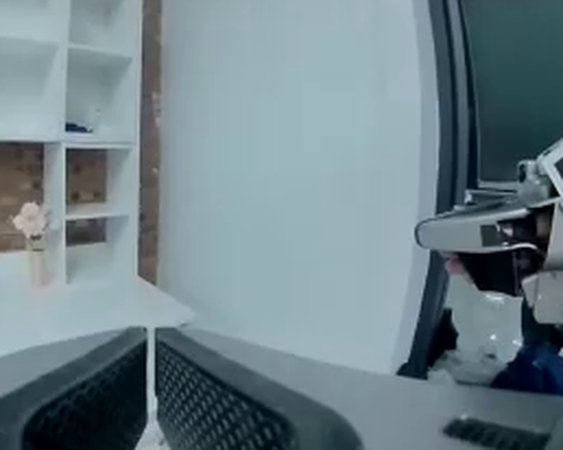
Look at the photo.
The scene depth at the spot at 112,29 is 106.4 centimetres.
In this image, the depth of the spot at 68,160 is roughly 112.6 centimetres.
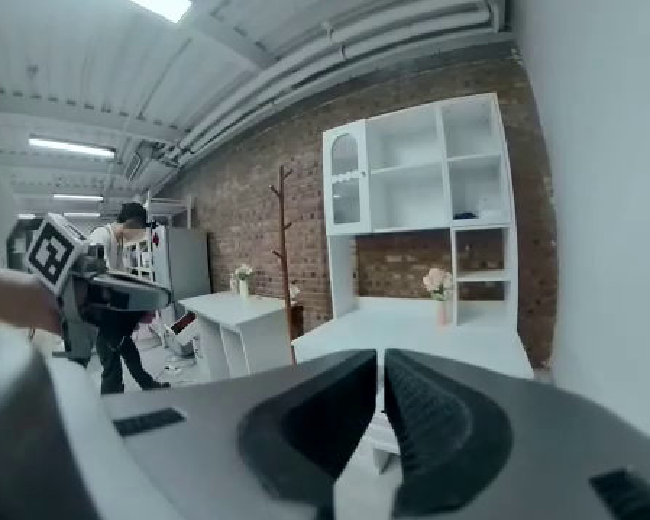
The scene depth at the spot at 421,110 is 91.6 centimetres.
In this image, the depth of the spot at 207,76 is roughly 176.1 centimetres.
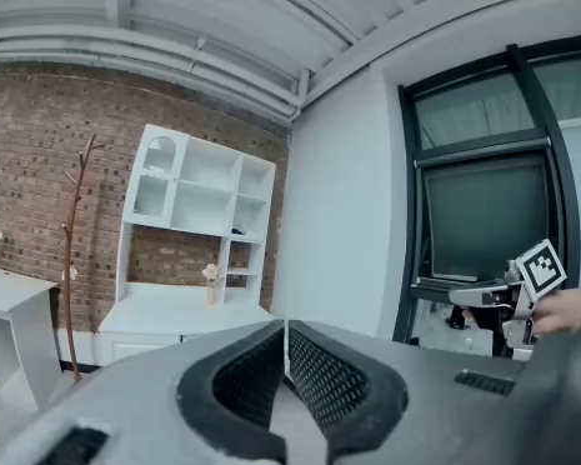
The scene depth at the spot at 365,194 is 113.7 centimetres.
In this image, the depth of the spot at 416,76 is roughly 110.1 centimetres.
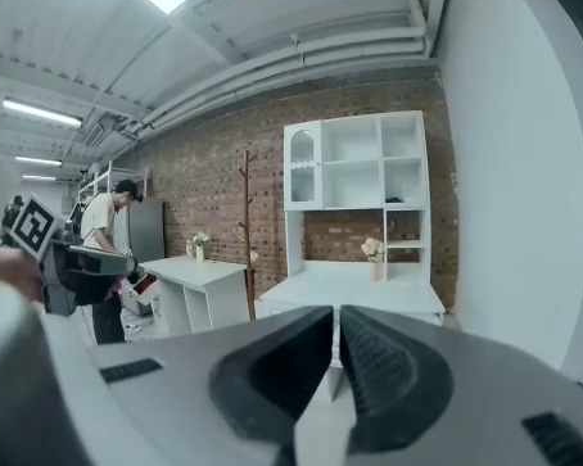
The scene depth at the spot at 256,48 is 153.7 centimetres.
In this image, the depth of the spot at 225,195 is roughly 212.0 centimetres.
